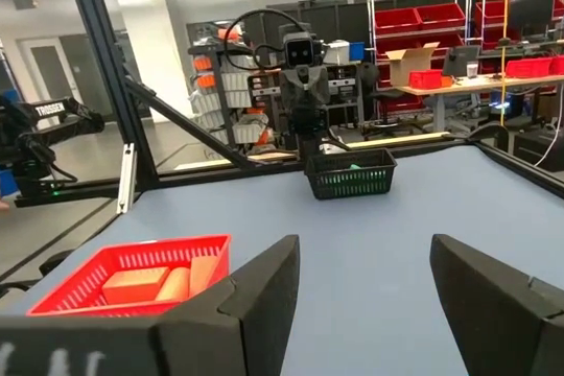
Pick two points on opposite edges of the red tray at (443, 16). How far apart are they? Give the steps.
Physical size: about 49.2 cm
Edges: (420, 19), (462, 14)
Size in pixels = sqrt((462 - 420)^2 + (19 - 14)^2) = 42 px
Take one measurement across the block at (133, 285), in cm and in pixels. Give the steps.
Physical size: about 6.3 cm
Edges: (102, 289), (162, 283)
Size in pixels = sqrt((162 - 102)^2 + (289 - 283)^2) = 60 px
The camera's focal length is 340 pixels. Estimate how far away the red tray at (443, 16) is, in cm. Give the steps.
Distance from the camera = focal length * physical size / size in pixels = 340 * 49.2 / 42 = 398.3 cm
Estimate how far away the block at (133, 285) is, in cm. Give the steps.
Distance from the camera = focal length * physical size / size in pixels = 340 * 6.3 / 60 = 35.7 cm
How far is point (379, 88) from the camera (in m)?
3.916
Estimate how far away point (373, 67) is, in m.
3.708
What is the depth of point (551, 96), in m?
3.472
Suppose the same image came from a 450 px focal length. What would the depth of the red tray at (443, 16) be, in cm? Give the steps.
Distance from the camera = focal length * physical size / size in pixels = 450 * 49.2 / 42 = 527.1 cm
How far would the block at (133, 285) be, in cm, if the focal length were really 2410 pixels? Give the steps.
Distance from the camera = focal length * physical size / size in pixels = 2410 * 6.3 / 60 = 253.1 cm
